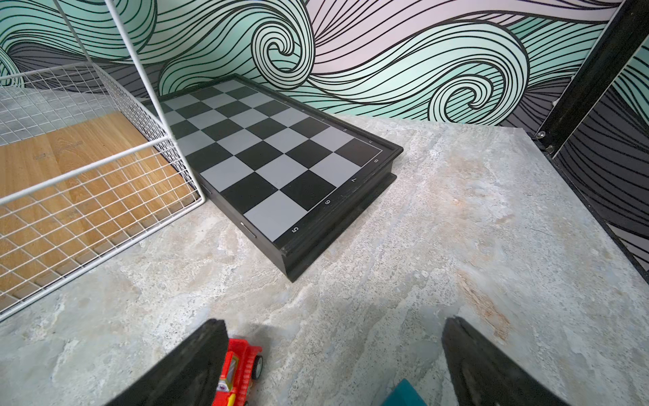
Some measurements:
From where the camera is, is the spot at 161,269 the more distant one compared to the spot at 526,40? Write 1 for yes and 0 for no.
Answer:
0
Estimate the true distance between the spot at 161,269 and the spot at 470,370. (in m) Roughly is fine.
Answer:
0.25
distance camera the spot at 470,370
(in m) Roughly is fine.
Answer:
0.08
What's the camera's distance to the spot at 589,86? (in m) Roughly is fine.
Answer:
0.34
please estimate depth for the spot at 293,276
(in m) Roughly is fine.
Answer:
0.21
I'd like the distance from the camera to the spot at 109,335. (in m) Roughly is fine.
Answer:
0.18
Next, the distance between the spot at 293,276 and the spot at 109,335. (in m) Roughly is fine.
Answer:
0.15
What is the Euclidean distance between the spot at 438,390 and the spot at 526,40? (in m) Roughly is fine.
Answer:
0.44
